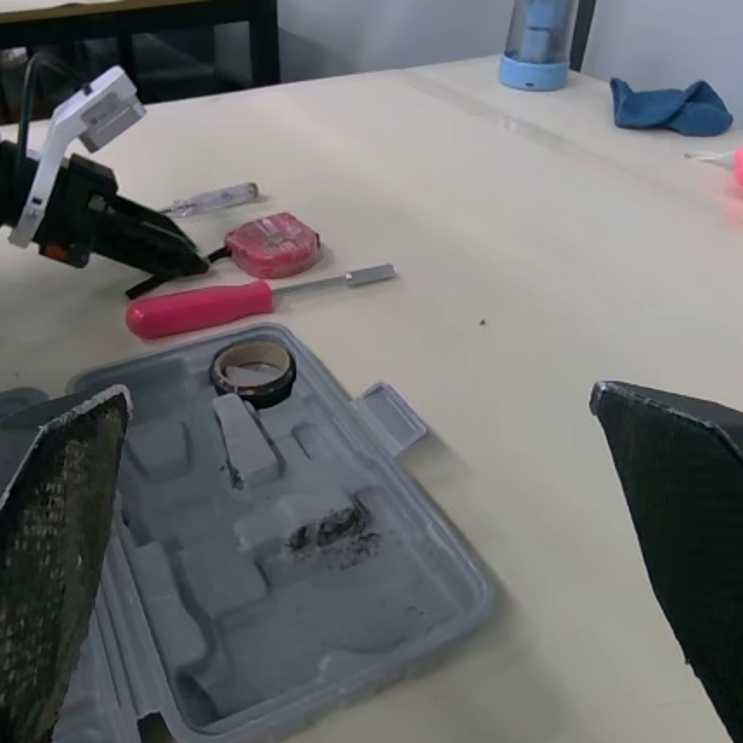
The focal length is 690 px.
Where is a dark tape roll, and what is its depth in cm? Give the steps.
Pixel: (245, 355)
Endpoints: (212, 374), (295, 374)
Size in the image = 295 − 212 = 83 px
Real size ≈ 4.2 cm
Depth = focal length × real size ÷ size in the image = 690 × 4.2 ÷ 83 = 34.9 cm
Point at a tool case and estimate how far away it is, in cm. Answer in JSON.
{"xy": [248, 620], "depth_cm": 23.6}
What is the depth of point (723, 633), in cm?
7.2
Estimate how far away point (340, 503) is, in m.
0.28
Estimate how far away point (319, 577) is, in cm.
25.3
